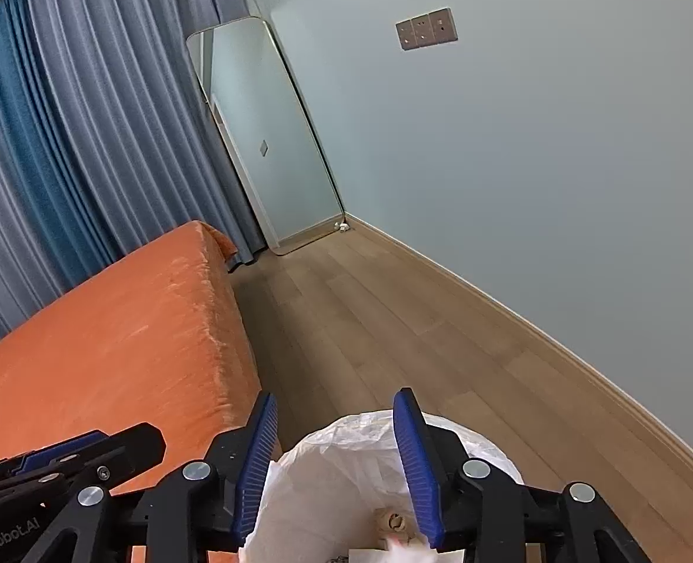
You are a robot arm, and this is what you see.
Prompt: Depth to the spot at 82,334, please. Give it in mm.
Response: 868mm

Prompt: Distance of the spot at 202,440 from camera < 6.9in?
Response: nope

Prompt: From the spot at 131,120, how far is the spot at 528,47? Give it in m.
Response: 1.861m

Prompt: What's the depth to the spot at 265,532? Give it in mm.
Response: 282mm

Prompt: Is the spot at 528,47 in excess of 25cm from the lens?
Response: yep

